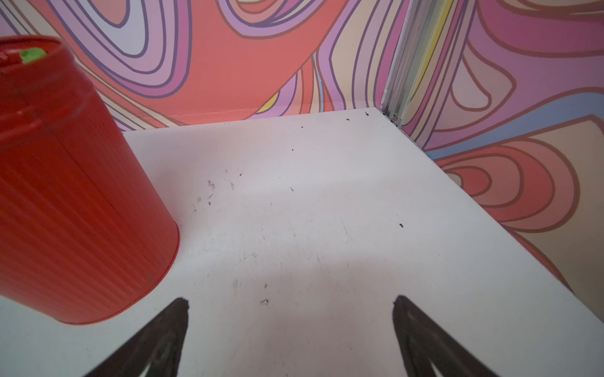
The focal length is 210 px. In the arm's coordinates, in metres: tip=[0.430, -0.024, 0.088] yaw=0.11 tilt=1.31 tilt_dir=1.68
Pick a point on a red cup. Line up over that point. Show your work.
Red cup: at (89, 229)
Going straight down, the gripper lands at: (290, 357)
Gap right in the image ≈ -0.119 m
Gap up in the image ≈ 0.037 m
Image right, in the arm's axes = (cos(yaw), sin(yaw)) = (cos(0.11), sin(0.11)) = (0.994, 0.110)
Image up, in the arm's axes = (-sin(yaw), cos(yaw)) = (-0.110, 0.994)
Move = gap right · image right + gap up · image up = -0.119 · (0.994, 0.110) + 0.037 · (-0.110, 0.994) = (-0.122, 0.024) m
New position = tip + move = (0.430, -0.024) + (-0.122, 0.024) = (0.308, 0.000) m
Length of the move = √((-0.122)² + 0.024²) = 0.124 m
Lined up to begin with (within 0.02 m)? 0.124 ≥ 0.02, so no
